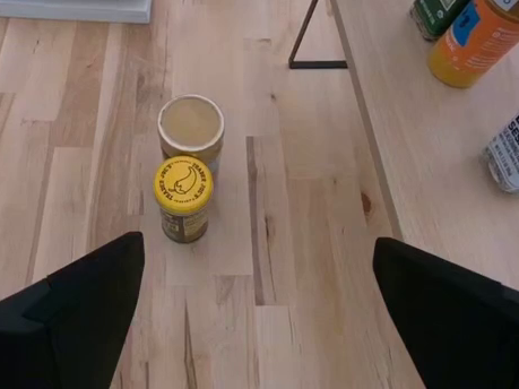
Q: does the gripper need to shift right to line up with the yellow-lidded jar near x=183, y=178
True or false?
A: false
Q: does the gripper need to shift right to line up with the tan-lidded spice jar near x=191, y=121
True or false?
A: false
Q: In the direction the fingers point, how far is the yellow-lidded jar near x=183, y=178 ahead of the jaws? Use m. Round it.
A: Estimated 0.19 m.
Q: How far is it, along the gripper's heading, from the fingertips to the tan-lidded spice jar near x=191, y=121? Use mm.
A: 224 mm.
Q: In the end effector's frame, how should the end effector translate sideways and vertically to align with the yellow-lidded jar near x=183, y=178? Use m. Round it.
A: Shift 0.05 m to the left and 0.04 m down.
